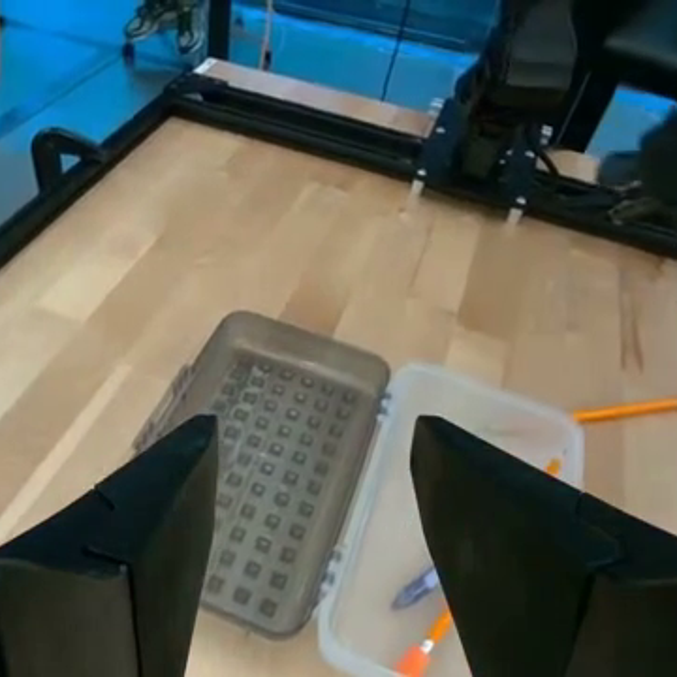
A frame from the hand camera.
Should the arm shift up or down, in the image from its camera, to be aimed at the blue-grey pen @ (424,585)?
(A) down
(B) up
-> A
How far forward until the jaws are level with the blue-grey pen @ (424,585)?
(A) 20.3 centimetres
(B) 10.3 centimetres
-> A
Horizontal alignment with the blue-grey pen @ (424,585) requires moving which way, left or right?
(A) right
(B) left
-> A
